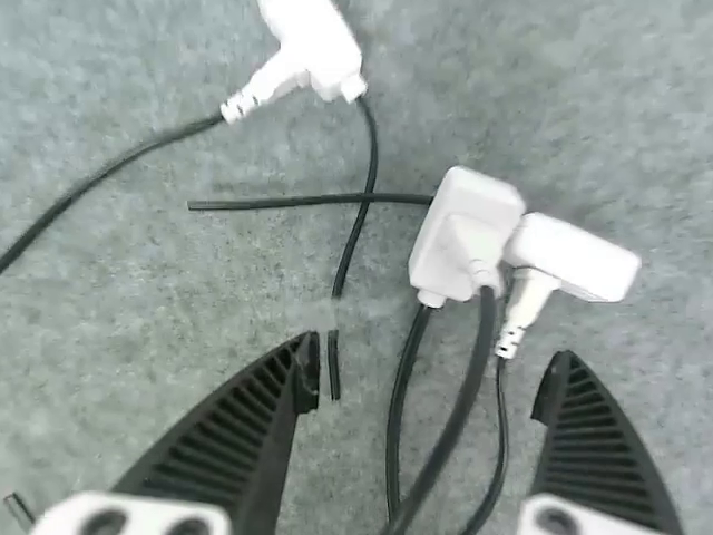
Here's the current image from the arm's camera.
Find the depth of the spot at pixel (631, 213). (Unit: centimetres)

23.0

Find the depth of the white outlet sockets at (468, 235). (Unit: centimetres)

17.2

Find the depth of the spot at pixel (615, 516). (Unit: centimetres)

7.6

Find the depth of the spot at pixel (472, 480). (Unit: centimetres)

22.0

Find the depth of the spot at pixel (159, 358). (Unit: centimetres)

20.7

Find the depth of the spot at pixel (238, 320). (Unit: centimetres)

21.0

